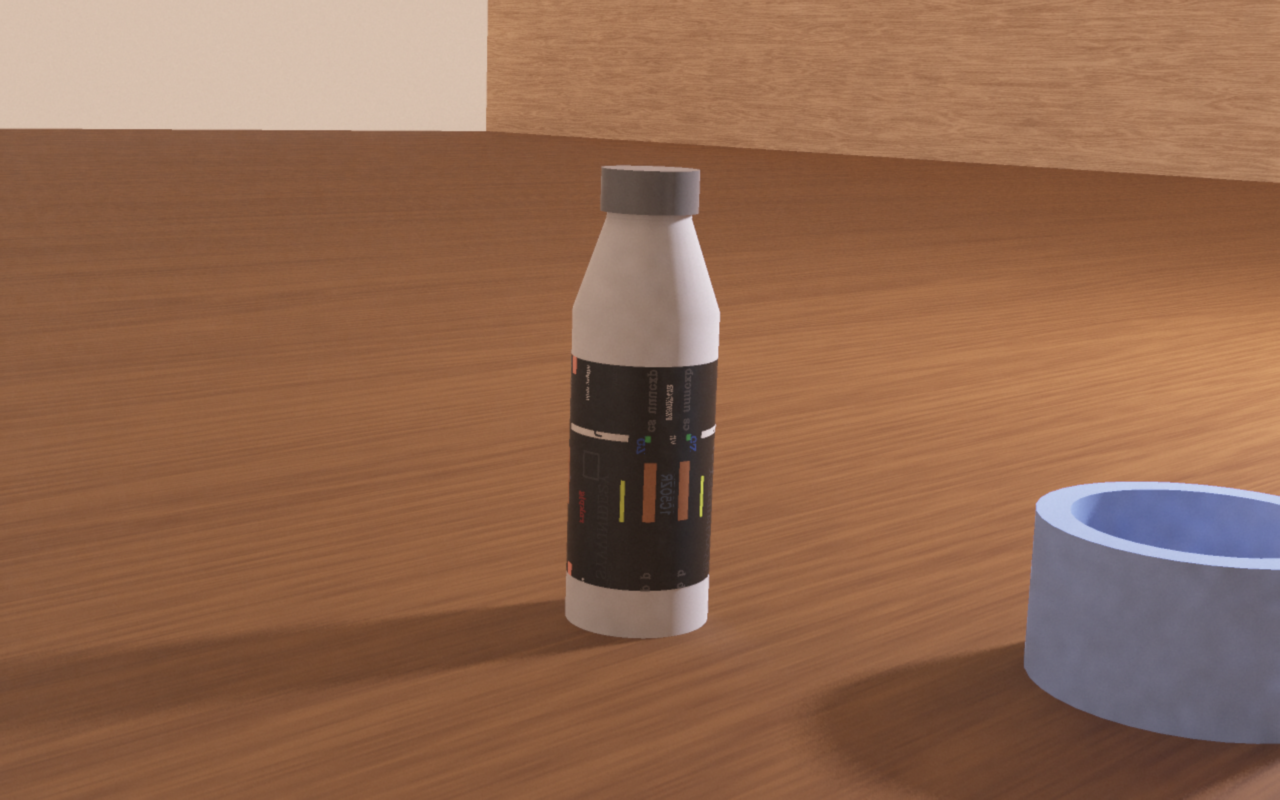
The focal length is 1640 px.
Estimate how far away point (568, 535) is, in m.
0.513
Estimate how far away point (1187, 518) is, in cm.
51.0
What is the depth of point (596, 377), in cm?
49.2
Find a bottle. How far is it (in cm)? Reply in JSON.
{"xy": [642, 413], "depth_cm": 48.8}
